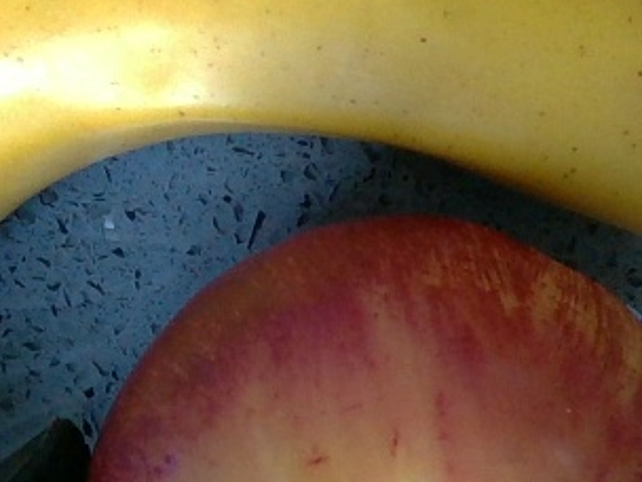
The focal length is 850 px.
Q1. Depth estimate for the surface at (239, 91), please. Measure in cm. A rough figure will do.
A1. 10 centimetres

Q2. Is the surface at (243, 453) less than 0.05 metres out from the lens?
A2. no

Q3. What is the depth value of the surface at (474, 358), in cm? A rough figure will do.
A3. 8 centimetres

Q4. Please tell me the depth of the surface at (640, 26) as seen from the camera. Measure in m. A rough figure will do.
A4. 0.10 metres

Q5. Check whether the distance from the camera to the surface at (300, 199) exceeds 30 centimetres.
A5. no

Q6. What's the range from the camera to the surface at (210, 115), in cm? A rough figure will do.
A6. 11 centimetres

